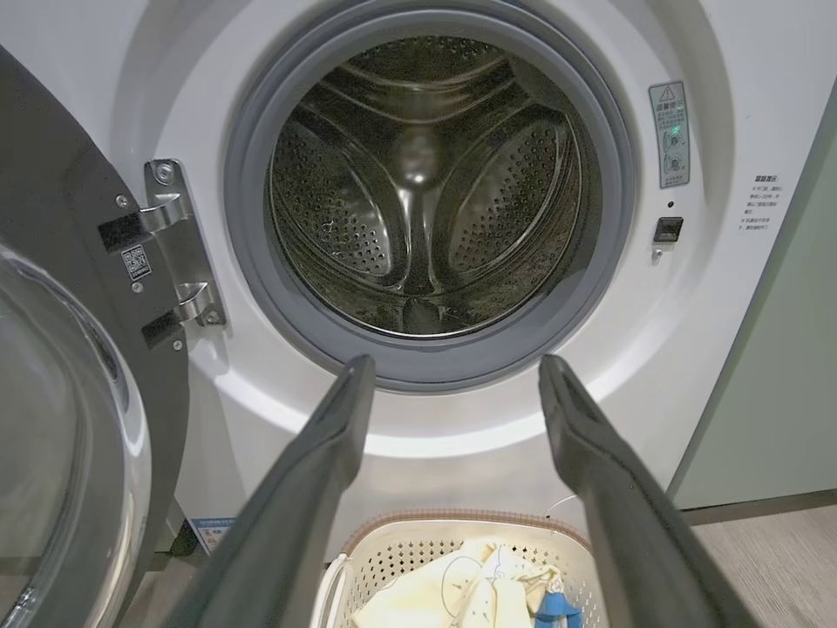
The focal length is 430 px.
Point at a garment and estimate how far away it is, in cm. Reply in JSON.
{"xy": [477, 590], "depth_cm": 43.5}
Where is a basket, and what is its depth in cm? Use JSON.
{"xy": [403, 539], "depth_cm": 49.3}
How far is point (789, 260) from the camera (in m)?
0.368
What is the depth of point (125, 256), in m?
0.268
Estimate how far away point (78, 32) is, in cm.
23.9
